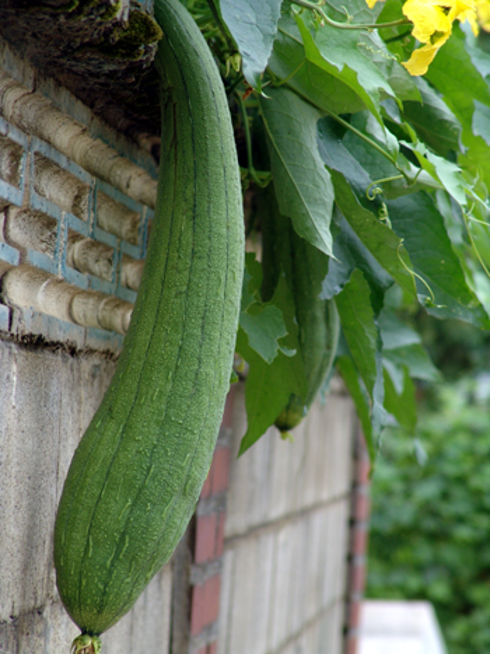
the green leaf at x=272, y=374 observed depth (mm) = 1005
d(the red brick at x=205, y=604, the green leaf at x=272, y=374) (mm) = 335
depth reading for the yellow flower at x=423, y=58 (mm) = 843
range the yellow flower at x=423, y=58 to the large green leaf at x=361, y=356 (mm) = 287
